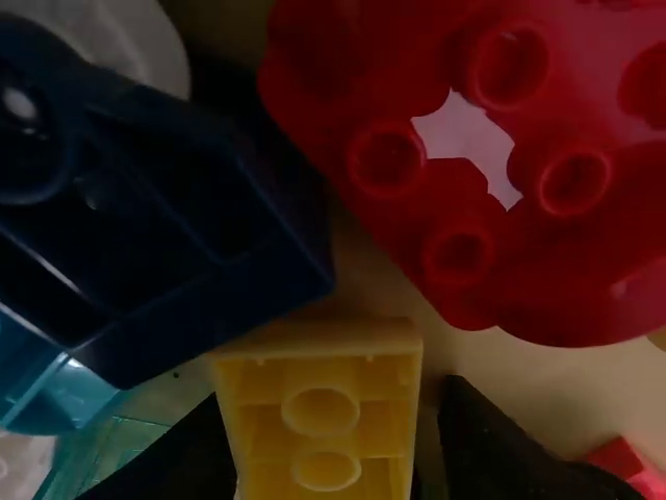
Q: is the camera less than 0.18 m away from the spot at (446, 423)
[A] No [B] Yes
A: B
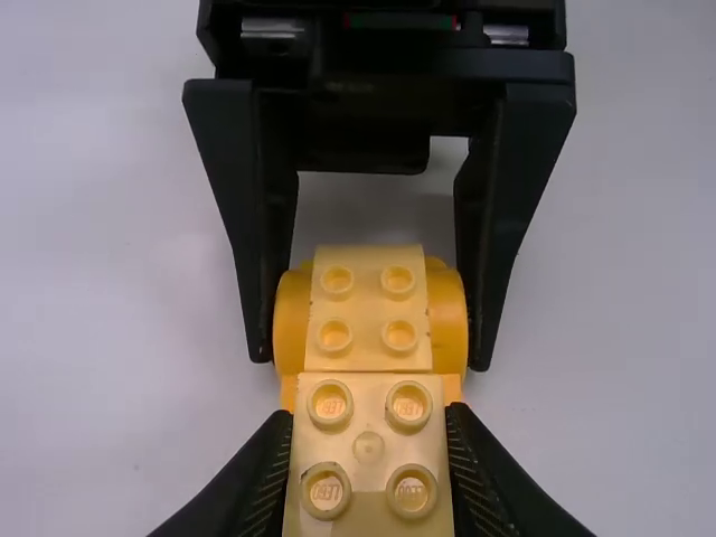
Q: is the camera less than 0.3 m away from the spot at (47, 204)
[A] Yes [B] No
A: A
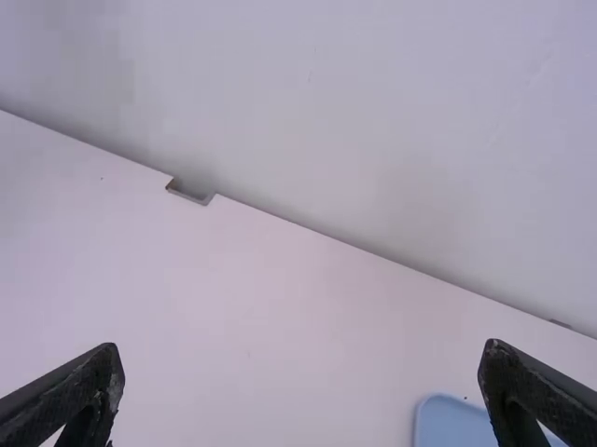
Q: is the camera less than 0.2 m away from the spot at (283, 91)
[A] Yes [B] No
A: B
